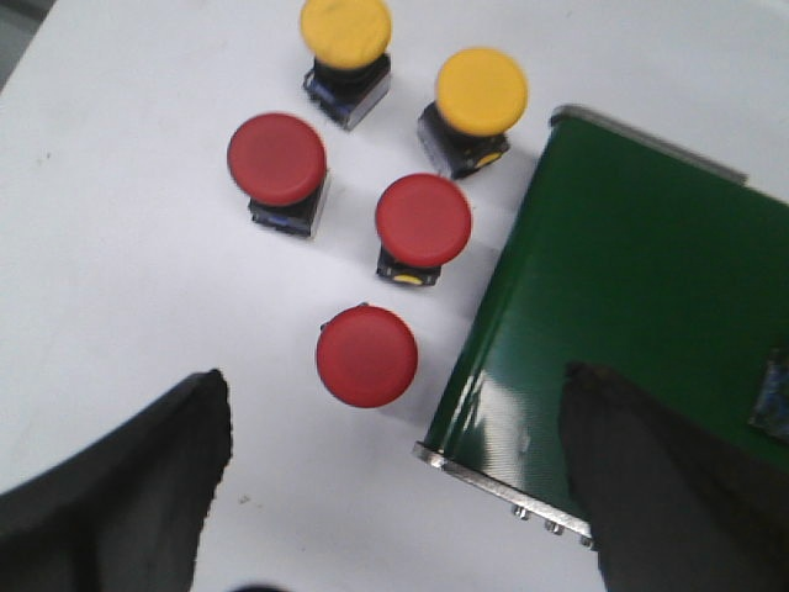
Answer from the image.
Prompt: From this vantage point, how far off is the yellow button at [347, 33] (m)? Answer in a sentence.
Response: Seen from the camera, the yellow button at [347, 33] lies at a depth of 0.248 metres.

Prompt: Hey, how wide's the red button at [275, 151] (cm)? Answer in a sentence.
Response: The width of the red button at [275, 151] is 3.8 centimetres.

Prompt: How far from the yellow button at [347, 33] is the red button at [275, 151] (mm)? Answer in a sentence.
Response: Going straight from the red button at [275, 151] to the yellow button at [347, 33] covers 58 millimetres.

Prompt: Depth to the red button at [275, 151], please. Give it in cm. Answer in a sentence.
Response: Along the camera's viewing axis, the red button at [275, 151] is 23.7 centimetres out.

